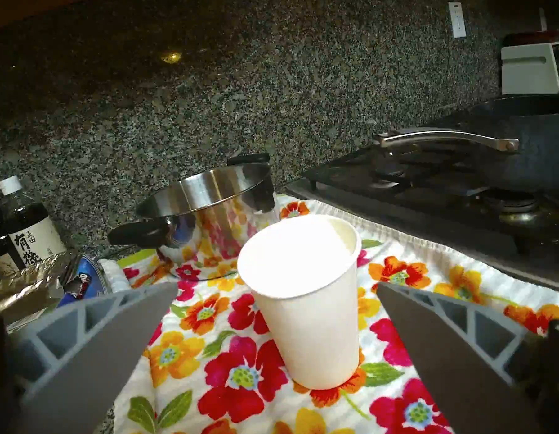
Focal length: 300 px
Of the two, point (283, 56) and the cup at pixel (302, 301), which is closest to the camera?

cup at pixel (302, 301)

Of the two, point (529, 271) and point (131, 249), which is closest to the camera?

point (529, 271)

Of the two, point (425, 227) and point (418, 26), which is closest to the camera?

point (425, 227)

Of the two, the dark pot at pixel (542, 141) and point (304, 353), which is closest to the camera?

point (304, 353)

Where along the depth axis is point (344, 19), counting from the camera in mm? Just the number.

667

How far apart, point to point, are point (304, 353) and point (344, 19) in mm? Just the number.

744

